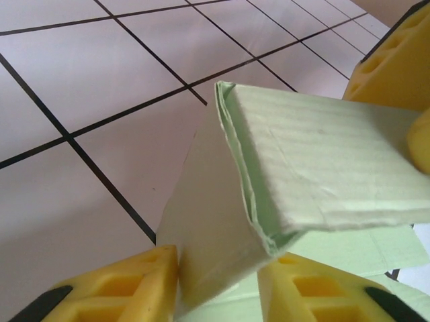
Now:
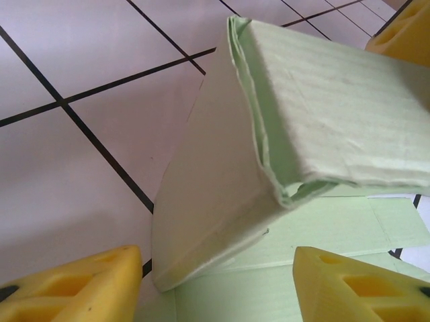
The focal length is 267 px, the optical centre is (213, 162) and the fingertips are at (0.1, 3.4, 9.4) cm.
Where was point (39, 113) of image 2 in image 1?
[48, 149]
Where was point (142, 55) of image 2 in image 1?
[142, 86]
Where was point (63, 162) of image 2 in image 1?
[71, 196]
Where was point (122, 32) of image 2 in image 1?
[122, 64]
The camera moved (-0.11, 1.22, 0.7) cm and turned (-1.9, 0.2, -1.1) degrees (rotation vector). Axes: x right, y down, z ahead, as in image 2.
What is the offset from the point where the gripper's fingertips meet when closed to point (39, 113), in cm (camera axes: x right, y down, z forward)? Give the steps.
In image 1: (48, 149)
Lens distortion: small
Without the rotation = (48, 149) rotated by (1.9, -0.2, 1.1) degrees = (47, 137)
Disparity in y = 137 − 113 = 24 px
Pixels from centre = 137 − 162 = -25 px
Depth = (focal length × move down − pixels from centre × move ahead) / disparity = (267 × 1.22 − (-25) × 0.7) / 24 = (325.74 − (-17.5)) / 24 = 343.24 / 24 = 14.3 cm
Right of the camera = (x − centre x) × depth / focal length = (39 − 213) × 14.3 / 267 = -9.3 cm
Down from the camera = (y − centre y) × depth / focal length = (113 − 162) × 14.3 / 267 = -2.6 cm
From the fingertips = (right, down, depth) − fingertips = (-9.3, -2.6, 14.3) − (0.1, 3.4, 9.4) = (-9.4, -6.0, 4.9) cm
Is that point where the fingertips would close? no
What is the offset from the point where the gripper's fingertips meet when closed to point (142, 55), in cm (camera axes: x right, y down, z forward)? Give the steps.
In image 1: (142, 86)
Lens distortion: small
Without the rotation = (142, 86) rotated by (1.9, -0.2, 1.1) degrees = (142, 75)
Disparity in y = 75 − 55 = 20 px
Pixels from centre = 75 − 162 = -87 px
Depth = (focal length × move down − pixels from centre × move ahead) / disparity = (267 × 1.22 − (-87) × 0.7) / 20 = (325.74 − (-60.9)) / 20 = 386.64 / 20 = 19.3 cm
Right of the camera ≈ -5.3 cm
Down from the camera ≈ -7.9 cm
From the fingertips = (right, down, depth) − fingertips = (-5.3, -7.9, 19.3) − (0.1, 3.4, 9.4) = (-5.4, -11.3, 9.9) cm
Is that point where the fingertips would close? no
